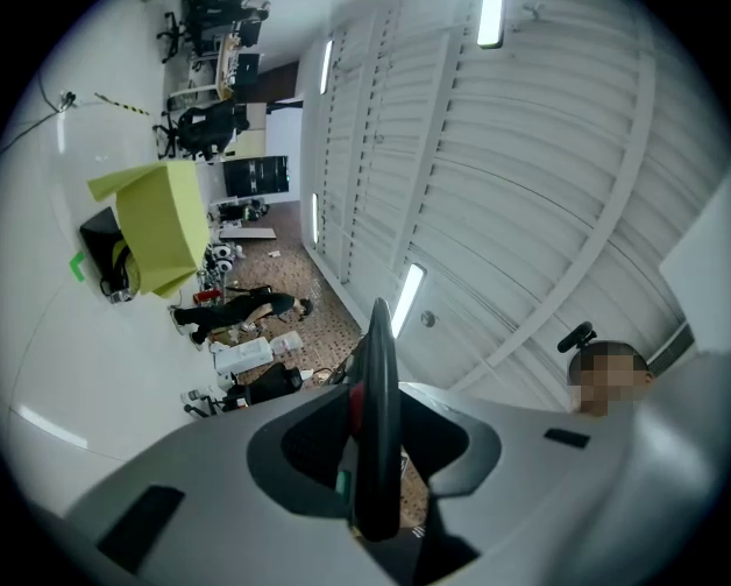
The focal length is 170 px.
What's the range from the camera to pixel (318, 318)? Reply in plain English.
In this image, the depth of pixel (318, 318) is roughly 3361 mm.
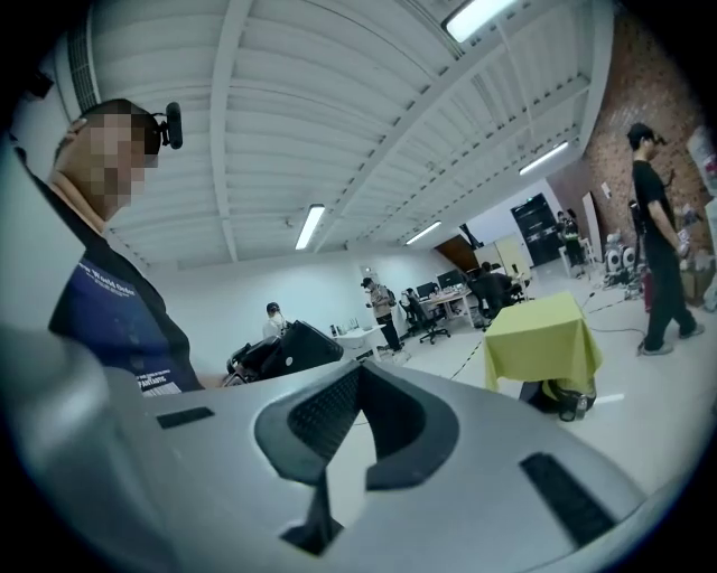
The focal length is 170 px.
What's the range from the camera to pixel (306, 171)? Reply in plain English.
In this image, the depth of pixel (306, 171) is roughly 1866 mm.
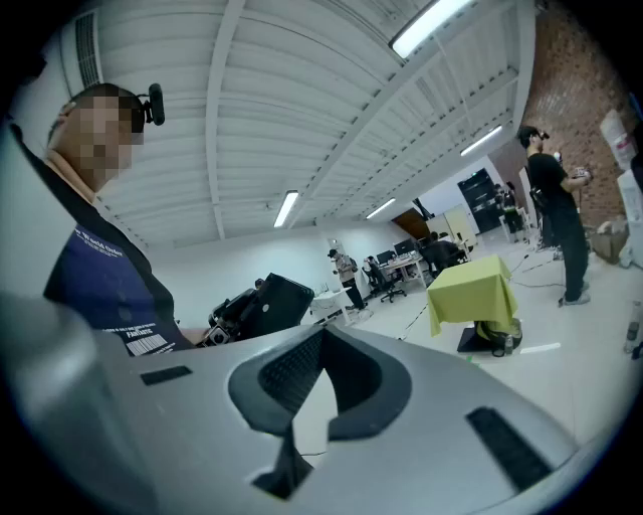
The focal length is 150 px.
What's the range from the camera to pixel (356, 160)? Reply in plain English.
In this image, the depth of pixel (356, 160) is roughly 2585 mm.
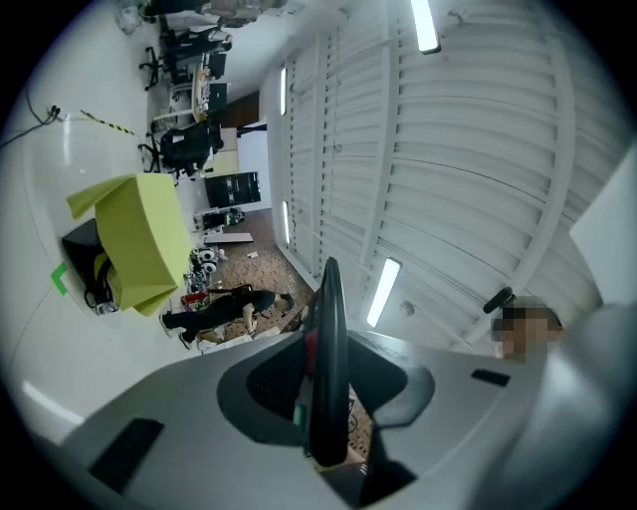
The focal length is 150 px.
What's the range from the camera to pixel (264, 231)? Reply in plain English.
In this image, the depth of pixel (264, 231) is roughly 6346 mm.
